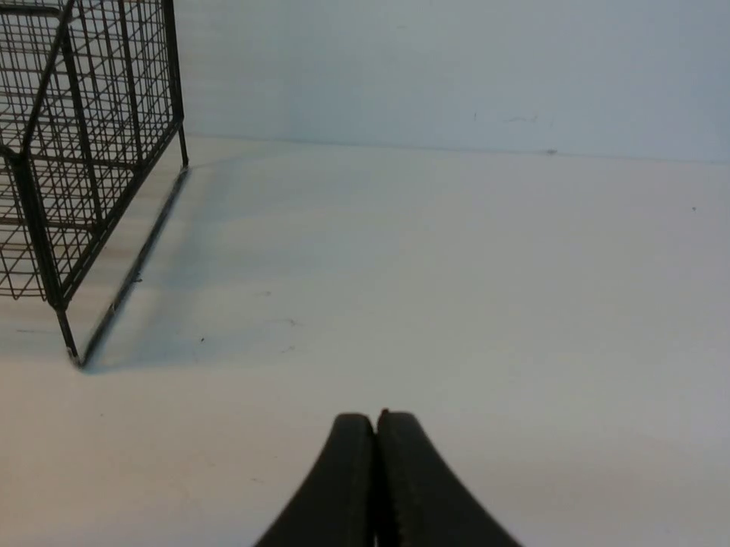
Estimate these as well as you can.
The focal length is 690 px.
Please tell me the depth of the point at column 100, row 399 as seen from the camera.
332 millimeters
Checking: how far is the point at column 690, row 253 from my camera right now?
473 millimeters
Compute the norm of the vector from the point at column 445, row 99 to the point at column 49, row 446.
396 millimeters
